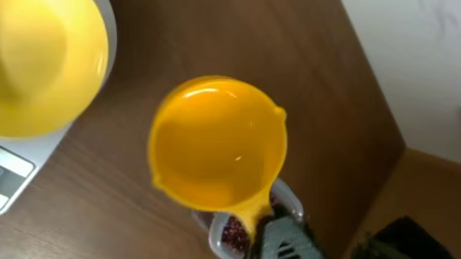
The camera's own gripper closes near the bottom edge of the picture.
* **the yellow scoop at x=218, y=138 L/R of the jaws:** Right
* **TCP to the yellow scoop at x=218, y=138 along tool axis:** 0.100 m
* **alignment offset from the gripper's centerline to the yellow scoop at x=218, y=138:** 0.021 m to the right; 0.022 m down
